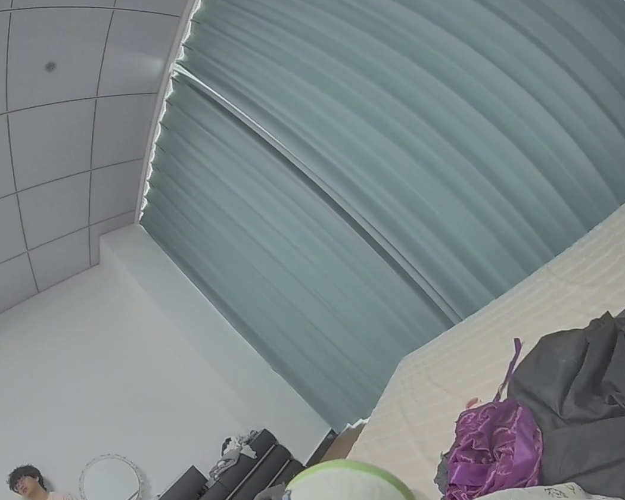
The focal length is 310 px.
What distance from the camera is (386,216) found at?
5.606 ft

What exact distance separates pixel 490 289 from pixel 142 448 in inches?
106.12

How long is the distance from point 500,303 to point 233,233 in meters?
1.854

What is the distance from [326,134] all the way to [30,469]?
2912mm

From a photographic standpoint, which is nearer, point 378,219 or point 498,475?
point 498,475

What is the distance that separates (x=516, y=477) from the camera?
32.5 cm

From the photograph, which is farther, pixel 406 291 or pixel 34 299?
pixel 34 299

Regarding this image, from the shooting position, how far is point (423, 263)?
167.5 cm

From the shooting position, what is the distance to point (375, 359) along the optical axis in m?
2.057

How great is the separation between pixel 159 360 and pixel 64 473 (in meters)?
1.277

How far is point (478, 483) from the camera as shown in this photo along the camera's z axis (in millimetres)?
387

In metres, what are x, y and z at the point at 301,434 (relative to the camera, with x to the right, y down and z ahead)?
(-0.076, 1.542, 2.295)

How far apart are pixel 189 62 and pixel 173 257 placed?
67.80 inches

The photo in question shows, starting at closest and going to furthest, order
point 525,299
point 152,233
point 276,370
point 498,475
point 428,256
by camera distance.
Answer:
point 498,475 < point 525,299 < point 428,256 < point 276,370 < point 152,233

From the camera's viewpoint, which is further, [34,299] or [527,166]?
[34,299]

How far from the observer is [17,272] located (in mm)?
1964

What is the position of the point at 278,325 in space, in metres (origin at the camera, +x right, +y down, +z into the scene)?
(-0.272, 0.601, 2.429)

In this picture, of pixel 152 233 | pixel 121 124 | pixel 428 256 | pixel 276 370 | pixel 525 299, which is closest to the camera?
pixel 525 299

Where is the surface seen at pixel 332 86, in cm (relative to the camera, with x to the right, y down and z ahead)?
(11.6, -88.0, 163.1)

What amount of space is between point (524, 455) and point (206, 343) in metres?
2.505

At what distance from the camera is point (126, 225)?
2.883 meters

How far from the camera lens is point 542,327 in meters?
0.744

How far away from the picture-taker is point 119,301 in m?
2.665
